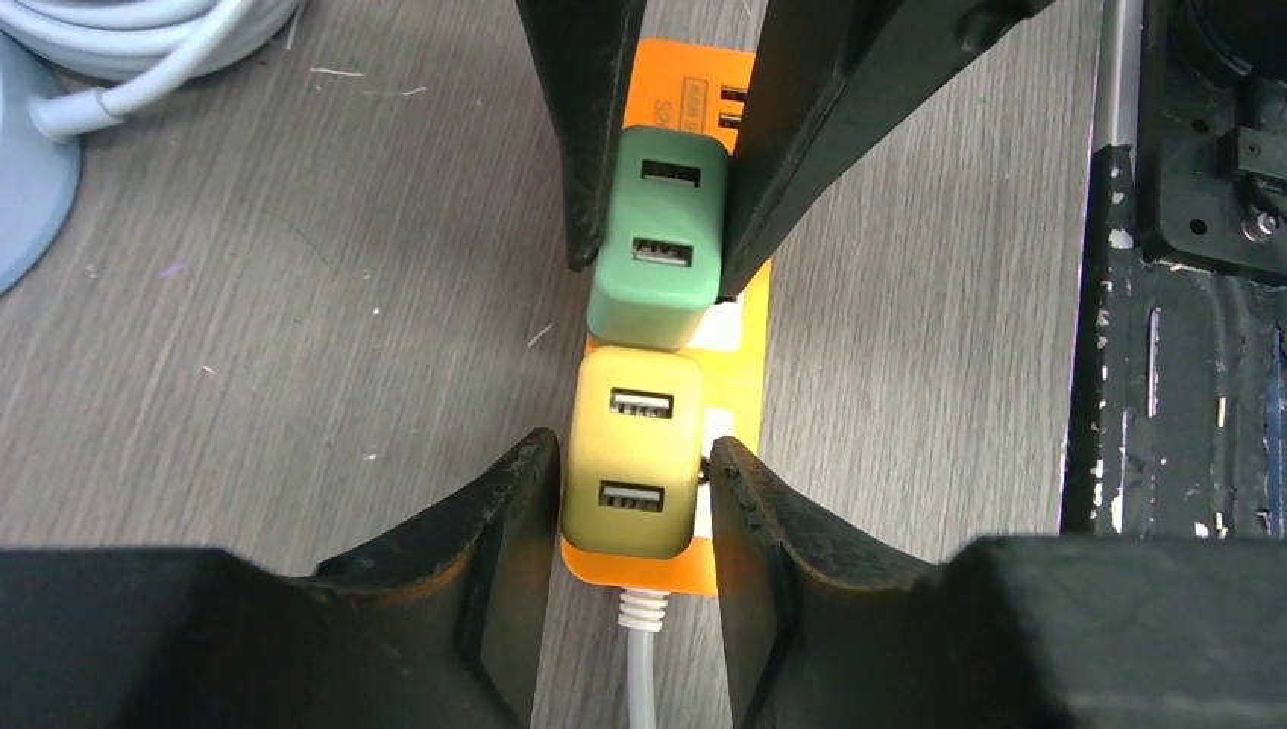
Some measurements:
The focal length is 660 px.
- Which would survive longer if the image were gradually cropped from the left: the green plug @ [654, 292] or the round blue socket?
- The green plug
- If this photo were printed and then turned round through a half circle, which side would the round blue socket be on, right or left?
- Right
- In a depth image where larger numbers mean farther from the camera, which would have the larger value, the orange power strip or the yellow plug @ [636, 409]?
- The orange power strip
